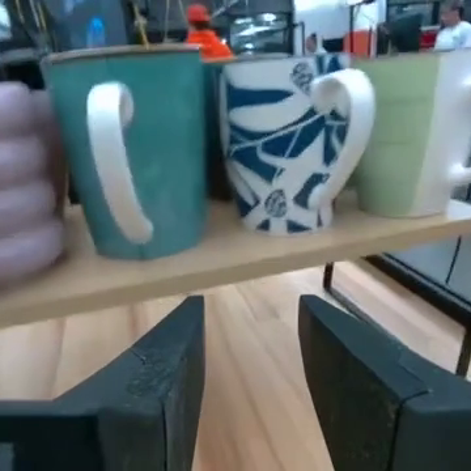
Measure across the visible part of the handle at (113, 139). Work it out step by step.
Real size ≈ 8.4 cm
Opposite edges: (105, 83), (129, 239)
Size in pixels = √((129 − 105)² + (239 − 83)²) = 158 px
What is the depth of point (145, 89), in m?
0.222
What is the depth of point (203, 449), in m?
0.299
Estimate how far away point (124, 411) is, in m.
0.044
